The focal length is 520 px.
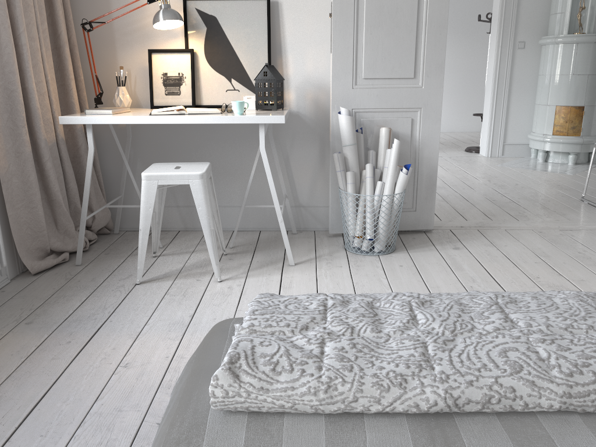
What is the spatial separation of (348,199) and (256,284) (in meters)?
0.71

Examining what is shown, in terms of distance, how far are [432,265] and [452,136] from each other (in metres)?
6.01

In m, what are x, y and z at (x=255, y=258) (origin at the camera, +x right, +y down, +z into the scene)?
(-0.23, 0.20, 2.82)

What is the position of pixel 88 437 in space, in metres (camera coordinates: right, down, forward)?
(-0.58, 0.60, 1.43)

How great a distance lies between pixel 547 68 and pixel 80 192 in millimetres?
4929

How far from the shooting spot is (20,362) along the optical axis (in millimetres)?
1807

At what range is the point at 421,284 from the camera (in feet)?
8.09

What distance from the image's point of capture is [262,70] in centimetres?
275

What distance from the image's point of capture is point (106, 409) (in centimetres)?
155

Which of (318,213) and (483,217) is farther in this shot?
(483,217)

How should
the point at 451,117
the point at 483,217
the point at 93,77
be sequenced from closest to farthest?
1. the point at 93,77
2. the point at 483,217
3. the point at 451,117

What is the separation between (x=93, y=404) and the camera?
1578 millimetres

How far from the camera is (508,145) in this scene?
6150 mm

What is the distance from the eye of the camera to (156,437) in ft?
2.33

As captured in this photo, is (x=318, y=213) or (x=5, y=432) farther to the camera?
(x=318, y=213)

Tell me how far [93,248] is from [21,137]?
0.80 m

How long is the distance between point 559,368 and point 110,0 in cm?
308

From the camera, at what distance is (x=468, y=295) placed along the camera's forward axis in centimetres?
89

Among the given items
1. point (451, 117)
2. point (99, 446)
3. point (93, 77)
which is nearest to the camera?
point (99, 446)

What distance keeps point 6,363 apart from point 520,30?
595 centimetres

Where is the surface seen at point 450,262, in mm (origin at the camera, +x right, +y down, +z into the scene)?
(811, 218, 2739)

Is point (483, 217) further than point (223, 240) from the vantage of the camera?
Yes

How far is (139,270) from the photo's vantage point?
2464 mm
